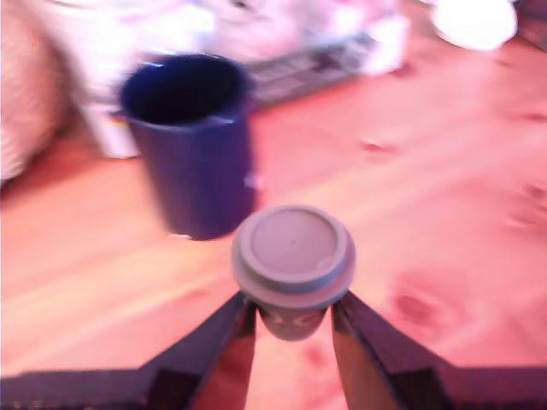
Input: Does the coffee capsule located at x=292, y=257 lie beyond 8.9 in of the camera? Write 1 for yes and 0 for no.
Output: 0
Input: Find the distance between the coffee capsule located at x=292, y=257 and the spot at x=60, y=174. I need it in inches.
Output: 10.9 in
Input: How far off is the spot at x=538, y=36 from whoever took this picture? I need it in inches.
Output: 17.2 in
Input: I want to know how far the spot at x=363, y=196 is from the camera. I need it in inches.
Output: 11.6 in
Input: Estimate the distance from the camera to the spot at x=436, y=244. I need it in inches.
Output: 10.4 in
